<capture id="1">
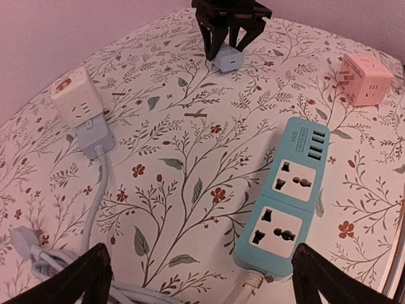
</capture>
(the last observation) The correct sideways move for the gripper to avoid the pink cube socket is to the left.
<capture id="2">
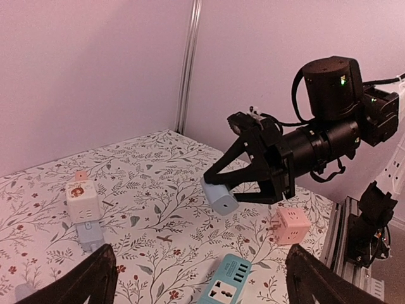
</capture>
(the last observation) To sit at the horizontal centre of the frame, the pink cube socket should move left.
